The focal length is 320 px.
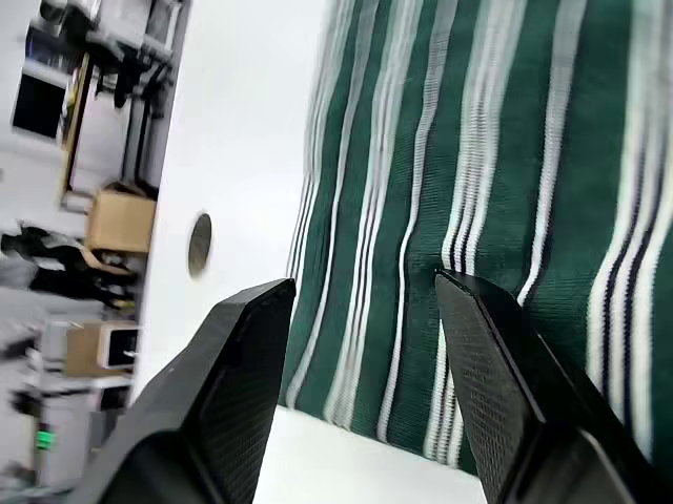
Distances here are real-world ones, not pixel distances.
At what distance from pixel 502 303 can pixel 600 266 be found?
0.03 meters

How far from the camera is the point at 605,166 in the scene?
81 mm

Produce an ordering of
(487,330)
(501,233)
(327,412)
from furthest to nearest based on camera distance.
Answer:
(327,412), (501,233), (487,330)

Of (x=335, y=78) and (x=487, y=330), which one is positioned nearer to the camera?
(x=487, y=330)

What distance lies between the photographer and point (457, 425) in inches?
3.72

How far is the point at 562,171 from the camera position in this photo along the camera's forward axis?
8.8cm

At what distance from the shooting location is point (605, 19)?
0.271ft

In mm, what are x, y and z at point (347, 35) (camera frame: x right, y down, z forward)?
(0, -122, 167)

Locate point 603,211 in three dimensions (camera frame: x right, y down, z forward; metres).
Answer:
(0.065, -0.014, 0.080)

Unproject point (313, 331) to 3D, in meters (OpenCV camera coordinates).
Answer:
(-0.016, 0.030, 0.149)

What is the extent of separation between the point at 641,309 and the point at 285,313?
86mm

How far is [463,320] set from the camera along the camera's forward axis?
78 millimetres

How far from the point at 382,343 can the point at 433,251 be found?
40mm

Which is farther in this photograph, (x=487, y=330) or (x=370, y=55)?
(x=370, y=55)

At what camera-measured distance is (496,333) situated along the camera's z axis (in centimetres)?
6.2

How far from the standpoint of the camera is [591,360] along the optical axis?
0.251 ft

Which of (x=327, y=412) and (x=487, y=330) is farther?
(x=327, y=412)

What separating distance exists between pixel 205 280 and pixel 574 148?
0.30 meters

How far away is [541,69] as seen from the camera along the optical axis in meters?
0.09

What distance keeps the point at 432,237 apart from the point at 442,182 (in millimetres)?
20

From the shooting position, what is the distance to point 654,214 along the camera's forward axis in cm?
7.3

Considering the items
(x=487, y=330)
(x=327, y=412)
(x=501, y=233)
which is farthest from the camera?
(x=327, y=412)

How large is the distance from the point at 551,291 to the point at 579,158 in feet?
0.12
